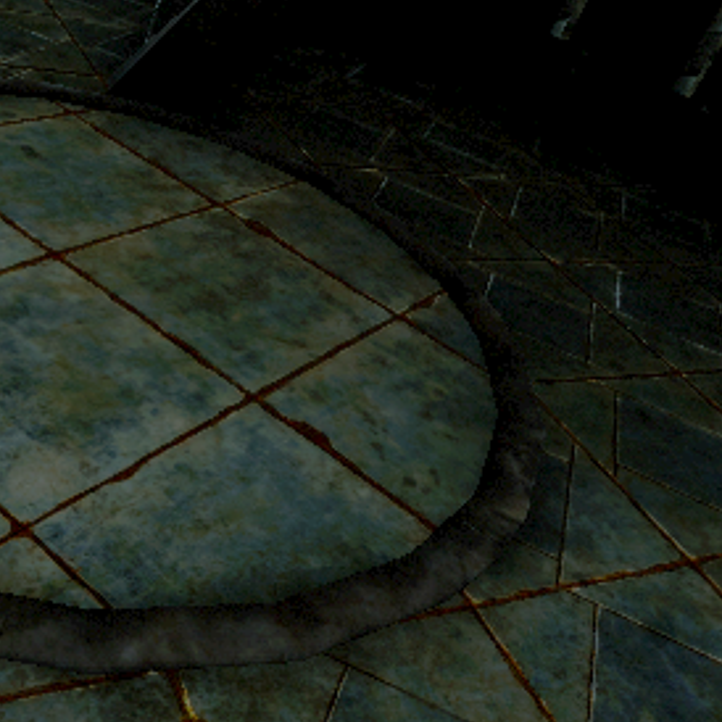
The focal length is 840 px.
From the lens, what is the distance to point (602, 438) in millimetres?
3450

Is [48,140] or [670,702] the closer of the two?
[670,702]

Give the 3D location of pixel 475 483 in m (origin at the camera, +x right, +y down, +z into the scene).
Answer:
(0.36, 0.42, 2.92)

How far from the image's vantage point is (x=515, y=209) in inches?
204

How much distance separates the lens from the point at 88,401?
2545mm

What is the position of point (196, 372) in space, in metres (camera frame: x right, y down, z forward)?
(-0.58, 0.05, 2.87)

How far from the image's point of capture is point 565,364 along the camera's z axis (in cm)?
384

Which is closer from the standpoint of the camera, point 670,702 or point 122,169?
point 670,702

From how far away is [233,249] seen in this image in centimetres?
368

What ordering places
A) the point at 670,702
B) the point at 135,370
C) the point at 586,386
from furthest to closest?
the point at 586,386 > the point at 135,370 > the point at 670,702

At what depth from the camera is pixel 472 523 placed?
8.87 feet

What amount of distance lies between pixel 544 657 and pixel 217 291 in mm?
1819

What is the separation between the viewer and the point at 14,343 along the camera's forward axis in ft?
8.67

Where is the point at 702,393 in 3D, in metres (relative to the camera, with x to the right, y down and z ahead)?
(1.44, 0.18, 4.06)

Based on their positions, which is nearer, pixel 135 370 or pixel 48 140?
pixel 135 370

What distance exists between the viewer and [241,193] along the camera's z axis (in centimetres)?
416

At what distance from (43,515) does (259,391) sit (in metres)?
0.98

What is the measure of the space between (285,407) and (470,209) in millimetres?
2427

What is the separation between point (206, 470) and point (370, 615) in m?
0.66

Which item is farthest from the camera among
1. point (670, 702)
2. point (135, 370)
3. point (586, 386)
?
point (586, 386)

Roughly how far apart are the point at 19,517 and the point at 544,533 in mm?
1663

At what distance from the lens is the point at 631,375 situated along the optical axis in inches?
156

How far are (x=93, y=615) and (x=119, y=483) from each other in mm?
498
